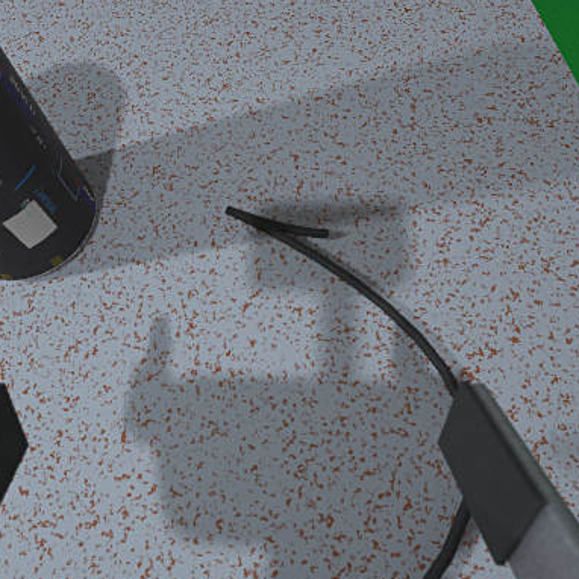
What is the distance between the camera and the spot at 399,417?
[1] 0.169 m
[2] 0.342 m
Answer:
[1] 0.169 m
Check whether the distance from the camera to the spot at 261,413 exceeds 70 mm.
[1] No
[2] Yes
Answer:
[2] Yes
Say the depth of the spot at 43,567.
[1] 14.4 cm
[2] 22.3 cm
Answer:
[1] 14.4 cm
